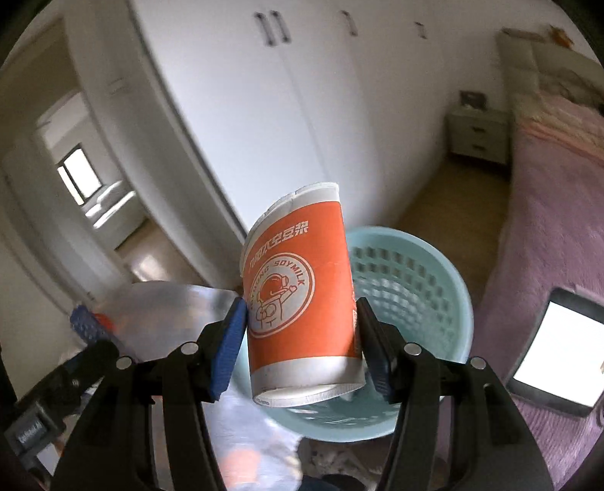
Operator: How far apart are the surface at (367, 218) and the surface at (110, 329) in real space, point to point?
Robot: 41.2 inches
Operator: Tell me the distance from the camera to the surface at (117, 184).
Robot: 127.4 inches
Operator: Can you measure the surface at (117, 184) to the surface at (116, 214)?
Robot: 39.9 inches
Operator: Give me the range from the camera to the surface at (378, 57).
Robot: 30.1 inches
